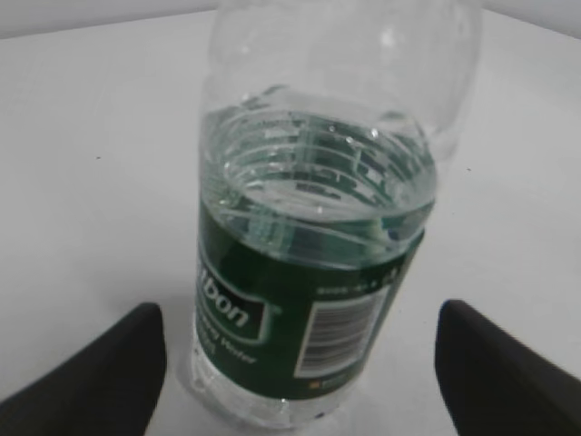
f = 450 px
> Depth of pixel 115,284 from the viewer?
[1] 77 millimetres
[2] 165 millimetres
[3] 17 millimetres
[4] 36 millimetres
[2]
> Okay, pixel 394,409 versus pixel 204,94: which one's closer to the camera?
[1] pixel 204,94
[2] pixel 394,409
[2]
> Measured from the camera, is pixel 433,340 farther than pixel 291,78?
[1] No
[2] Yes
[1]
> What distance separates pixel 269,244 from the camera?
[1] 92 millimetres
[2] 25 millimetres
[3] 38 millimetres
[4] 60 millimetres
[1]
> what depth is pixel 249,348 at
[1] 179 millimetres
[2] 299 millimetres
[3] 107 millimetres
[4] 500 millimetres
[3]
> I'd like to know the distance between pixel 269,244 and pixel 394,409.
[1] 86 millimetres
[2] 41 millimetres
[1]
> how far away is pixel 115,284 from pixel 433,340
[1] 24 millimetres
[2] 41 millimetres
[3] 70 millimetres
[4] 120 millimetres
[4]
